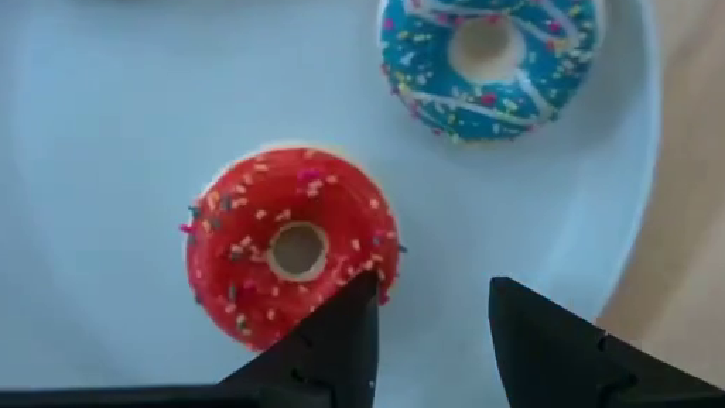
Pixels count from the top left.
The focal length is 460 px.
Is the red sprinkled donut at pixel <291, 243> set back farther from the camera than the point at <529, 328>? Return a boolean.
Answer: True
Can you tell how far the point at <324, 136> is from the camera? [centimeters] Just the number.
Answer: 12.4
how far between the point at <324, 136> and the red sprinkled donut at pixel <291, 243>
[centimeters] Just the number.
Answer: 3.0
What's the distance to the pale blue plate at pixel <112, 168> from the camera position? [centimeters] Just the number.
Answer: 12.1
